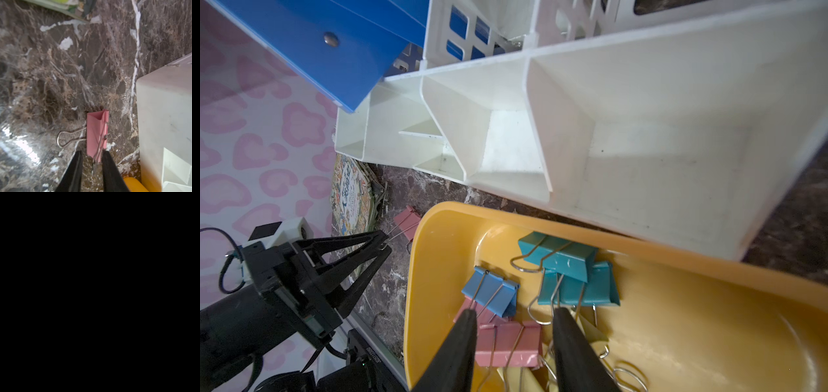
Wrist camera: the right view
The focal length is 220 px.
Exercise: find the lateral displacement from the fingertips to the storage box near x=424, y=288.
75 mm to the left
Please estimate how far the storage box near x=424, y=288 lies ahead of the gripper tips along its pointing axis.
~71 mm
